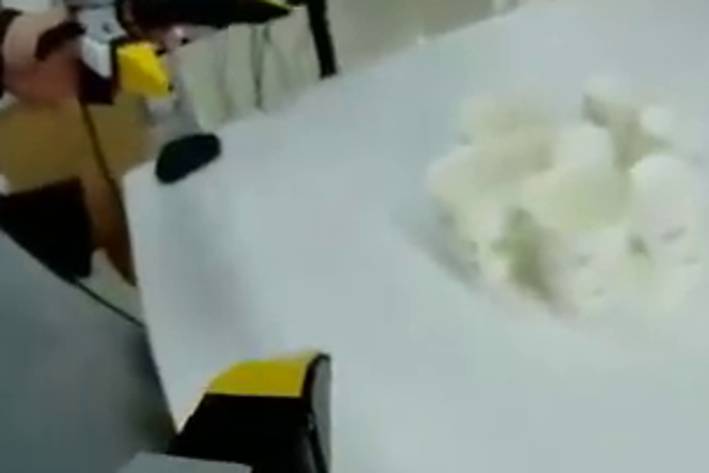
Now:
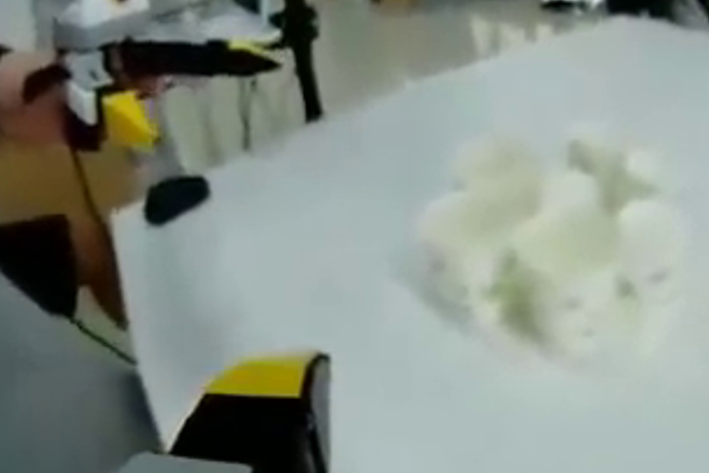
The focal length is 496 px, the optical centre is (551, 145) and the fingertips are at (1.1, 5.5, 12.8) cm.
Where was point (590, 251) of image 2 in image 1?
[602, 206]
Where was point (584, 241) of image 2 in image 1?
[595, 196]
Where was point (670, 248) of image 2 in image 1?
[685, 206]
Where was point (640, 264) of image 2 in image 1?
[653, 222]
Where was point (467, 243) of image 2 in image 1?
[476, 198]
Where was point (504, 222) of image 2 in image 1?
[514, 177]
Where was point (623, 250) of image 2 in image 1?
[636, 206]
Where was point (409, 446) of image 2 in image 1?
[415, 406]
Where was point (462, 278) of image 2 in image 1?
[471, 233]
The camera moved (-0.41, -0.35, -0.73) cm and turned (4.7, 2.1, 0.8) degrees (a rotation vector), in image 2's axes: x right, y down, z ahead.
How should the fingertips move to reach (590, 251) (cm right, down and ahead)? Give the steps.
Same point in image 1: (602, 206)
Lens distortion: small
With the camera's turn undone = (602, 206) rotated by (-4.7, -2.1, -0.8) degrees = (585, 247)
Disparity in x = 585 - 590 = -5 px, too small to triangulate
Estimated depth ≈ 31.3 cm
Right of the camera ≈ 2.6 cm
Down from the camera ≈ 6.8 cm
From the fingertips = (right, down, depth) - fingertips = (2.6, 6.8, 31.3) - (1.1, 5.5, 12.8) = (1.5, 1.3, 18.5) cm
Between the fingers? no
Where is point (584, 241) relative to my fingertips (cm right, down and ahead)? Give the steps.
Same point in image 1: (595, 196)
Lens distortion: small
With the camera's turn undone = (595, 196) rotated by (-4.7, -2.1, -0.8) degrees = (578, 237)
Disparity in x = 578 - 584 = -6 px, too small to triangulate
Estimated depth ≈ 32.1 cm
Right of the camera = (x - centre x) × depth / focal length = (584 - 551) × 32.1 / 496 = 2.1 cm
Down from the camera = (y - centre y) × depth / focal length = (241 - 145) × 32.1 / 496 = 6.2 cm
From the fingertips = (right, down, depth) - fingertips = (2.1, 6.2, 32.1) - (1.1, 5.5, 12.8) = (1.0, 0.7, 19.3) cm
Between the fingers? no
